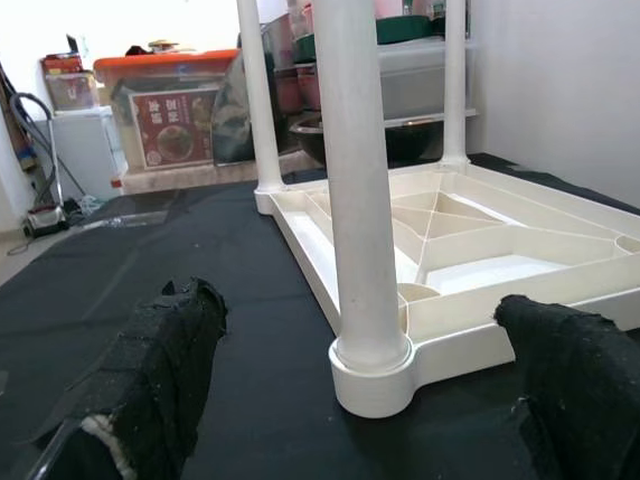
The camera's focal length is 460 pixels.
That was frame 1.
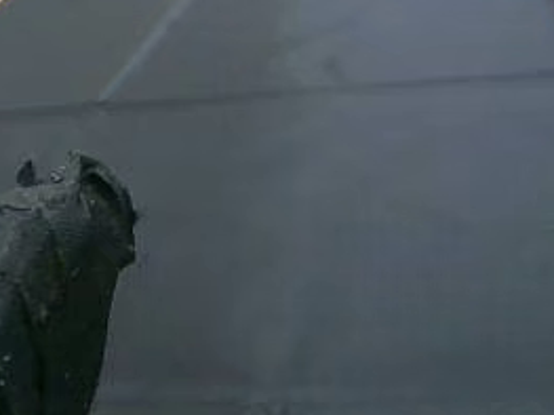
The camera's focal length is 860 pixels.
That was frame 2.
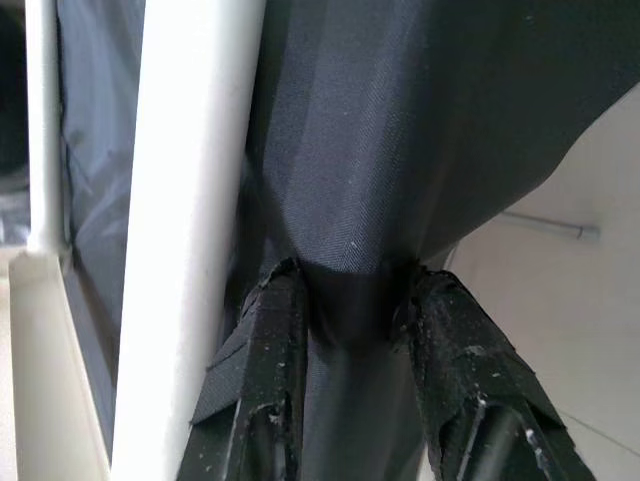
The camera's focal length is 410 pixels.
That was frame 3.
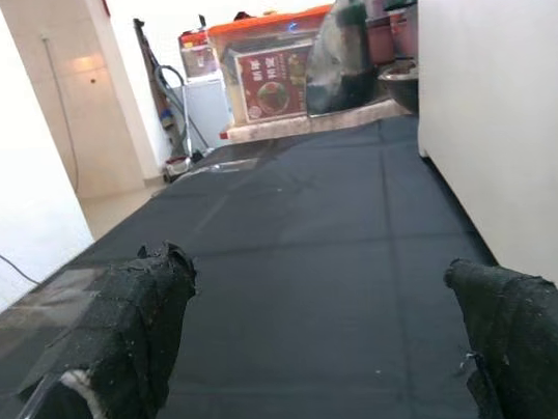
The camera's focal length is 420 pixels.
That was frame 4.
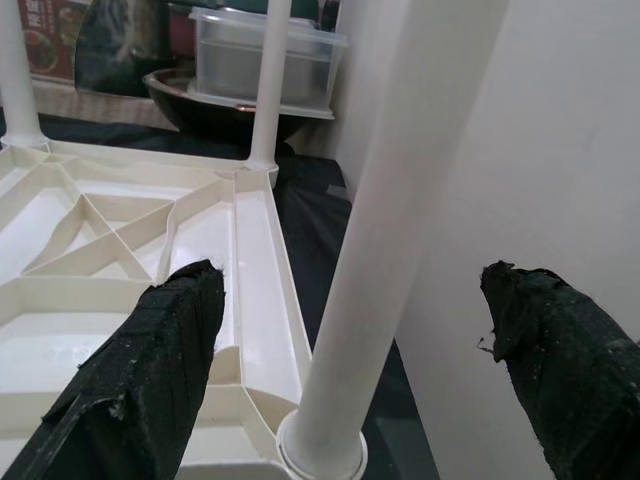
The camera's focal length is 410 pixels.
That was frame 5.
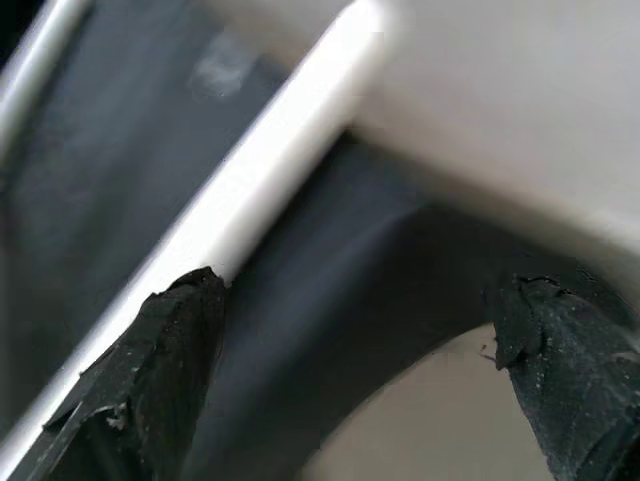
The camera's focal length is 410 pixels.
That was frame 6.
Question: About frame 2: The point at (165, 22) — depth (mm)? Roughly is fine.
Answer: 492

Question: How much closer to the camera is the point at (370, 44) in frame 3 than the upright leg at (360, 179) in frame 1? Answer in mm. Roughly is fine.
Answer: 150

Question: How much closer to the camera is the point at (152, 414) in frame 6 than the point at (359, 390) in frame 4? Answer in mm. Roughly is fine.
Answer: 161

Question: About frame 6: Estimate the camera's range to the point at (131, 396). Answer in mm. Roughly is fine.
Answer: 61

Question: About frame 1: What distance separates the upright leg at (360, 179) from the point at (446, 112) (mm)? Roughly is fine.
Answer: 513

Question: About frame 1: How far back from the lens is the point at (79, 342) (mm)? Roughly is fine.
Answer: 389

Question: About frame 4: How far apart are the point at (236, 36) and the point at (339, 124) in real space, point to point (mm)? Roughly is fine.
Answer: 322

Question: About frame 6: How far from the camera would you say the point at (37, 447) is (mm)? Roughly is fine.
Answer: 57

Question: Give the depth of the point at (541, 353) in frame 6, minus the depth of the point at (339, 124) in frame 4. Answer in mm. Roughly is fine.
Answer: -950

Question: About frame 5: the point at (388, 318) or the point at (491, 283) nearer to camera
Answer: point at (491, 283)

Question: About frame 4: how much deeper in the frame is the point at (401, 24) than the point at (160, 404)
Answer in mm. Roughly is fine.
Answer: 841

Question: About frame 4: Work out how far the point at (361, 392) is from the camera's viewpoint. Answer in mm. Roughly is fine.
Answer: 226

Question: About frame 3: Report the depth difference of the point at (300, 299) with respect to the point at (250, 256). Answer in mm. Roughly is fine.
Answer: -26

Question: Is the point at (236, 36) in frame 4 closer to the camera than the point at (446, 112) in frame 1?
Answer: Nope

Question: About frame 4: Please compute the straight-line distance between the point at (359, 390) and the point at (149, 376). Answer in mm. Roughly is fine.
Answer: 179

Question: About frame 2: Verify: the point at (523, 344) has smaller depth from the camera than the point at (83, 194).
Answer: Nope

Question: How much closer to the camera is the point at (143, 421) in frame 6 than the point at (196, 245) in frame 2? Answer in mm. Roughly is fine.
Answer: 229

